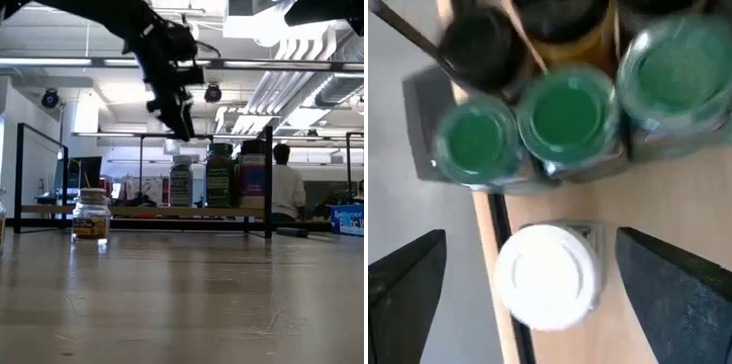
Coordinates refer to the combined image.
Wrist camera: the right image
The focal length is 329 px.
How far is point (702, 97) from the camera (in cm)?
12.3
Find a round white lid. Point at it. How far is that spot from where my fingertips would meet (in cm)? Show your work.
Where the fingertips would meet: at (534, 242), depth ~ 11.0 cm
Round white lid: at (547, 275), depth ~ 14.0 cm
Ahead = object depth - fingertip depth = 14.0 - 11.0 = 3.0 cm
Right of the fingertips ~ 0.9 cm
Down from the fingertips ~ 2.0 cm
Distance = sqrt(ahead**2 + right**2 + down**2) = sqrt(3.0**2 + 0.9**2 + 2.0**2) = 3.7 cm
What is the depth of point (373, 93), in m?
1.43
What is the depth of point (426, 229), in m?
1.28
